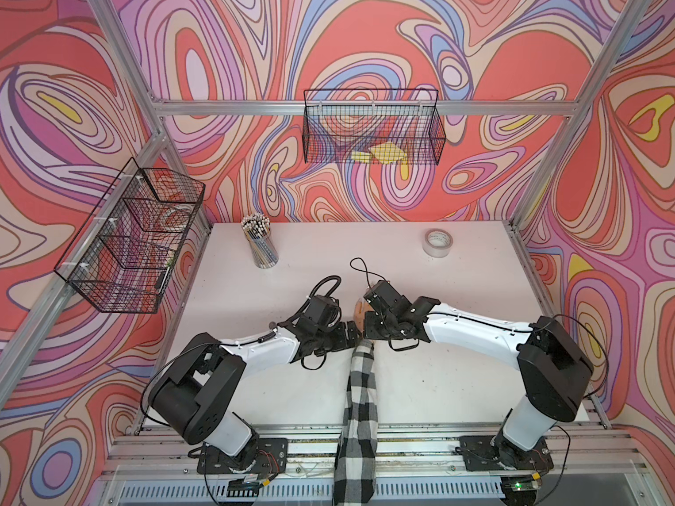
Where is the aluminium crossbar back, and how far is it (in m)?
(159, 107), 0.895 m
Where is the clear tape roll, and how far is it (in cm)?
(437, 243), 116.2 cm
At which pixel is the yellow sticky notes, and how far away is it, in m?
(388, 153), 0.931 m
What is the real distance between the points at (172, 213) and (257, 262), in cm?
30.1
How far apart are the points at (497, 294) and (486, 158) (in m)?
0.445
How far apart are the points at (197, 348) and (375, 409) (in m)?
0.493
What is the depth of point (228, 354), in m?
0.491
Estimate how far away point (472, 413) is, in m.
0.839
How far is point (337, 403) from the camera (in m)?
0.824
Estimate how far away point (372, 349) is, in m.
0.880
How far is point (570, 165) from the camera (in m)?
0.993
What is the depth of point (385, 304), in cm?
68.6
